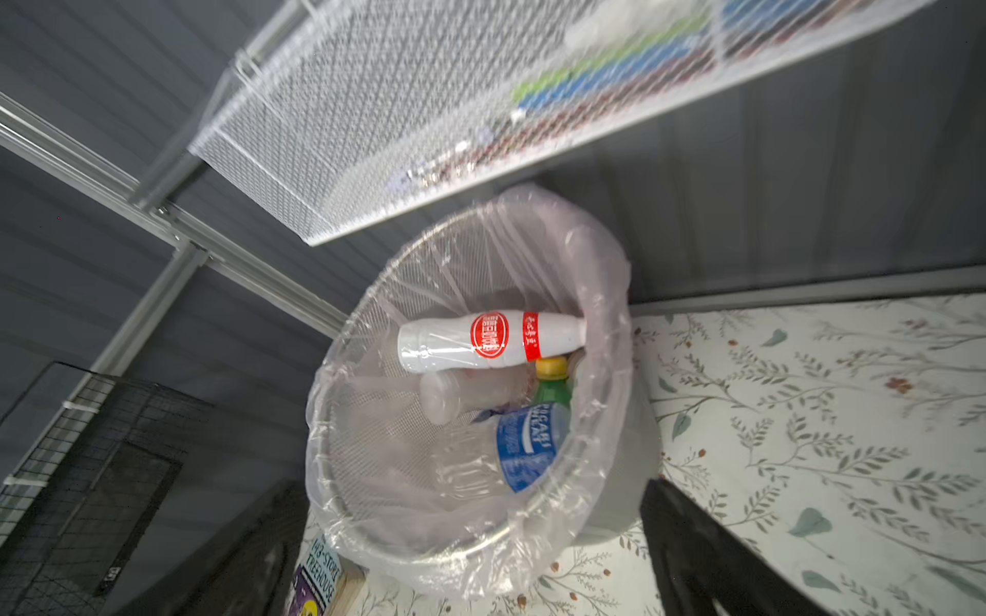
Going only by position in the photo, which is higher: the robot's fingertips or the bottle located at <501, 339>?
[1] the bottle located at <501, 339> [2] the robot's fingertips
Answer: 1
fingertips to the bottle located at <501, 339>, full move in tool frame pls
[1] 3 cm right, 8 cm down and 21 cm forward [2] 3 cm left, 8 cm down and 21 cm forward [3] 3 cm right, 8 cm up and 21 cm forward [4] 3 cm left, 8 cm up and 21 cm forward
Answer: 1
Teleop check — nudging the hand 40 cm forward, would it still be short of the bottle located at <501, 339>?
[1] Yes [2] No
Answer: 2
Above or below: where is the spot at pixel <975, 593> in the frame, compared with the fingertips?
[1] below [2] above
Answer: 1
